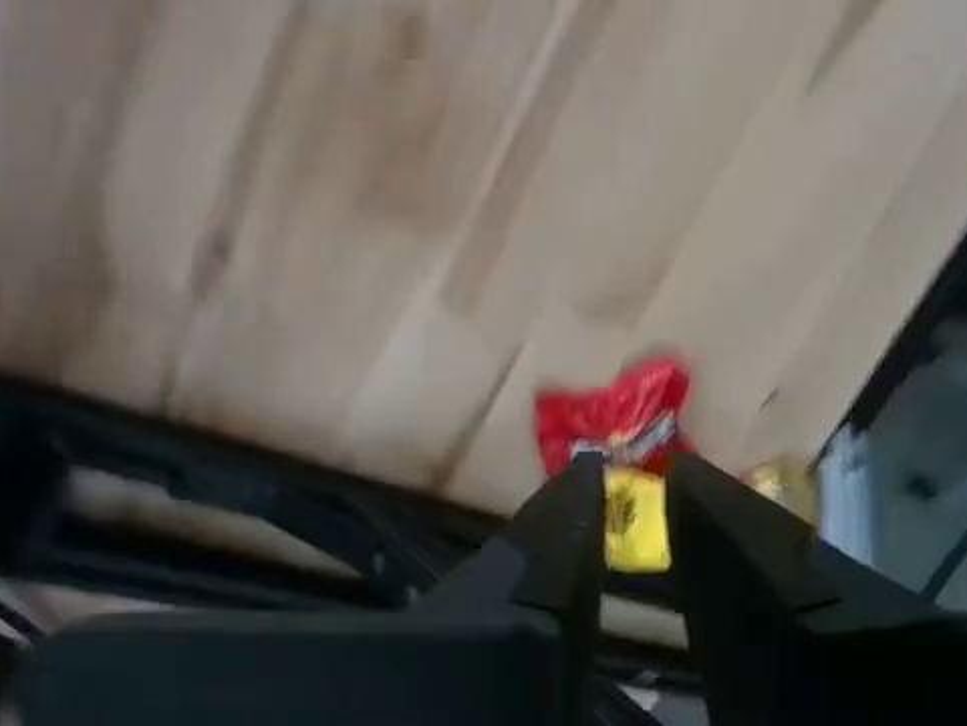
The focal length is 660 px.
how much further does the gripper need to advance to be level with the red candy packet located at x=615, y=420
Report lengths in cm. 19.9 cm
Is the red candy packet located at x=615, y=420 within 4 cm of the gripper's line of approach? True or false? false
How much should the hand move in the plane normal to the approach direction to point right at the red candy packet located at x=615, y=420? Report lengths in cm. 0.5 cm right; 7.9 cm down
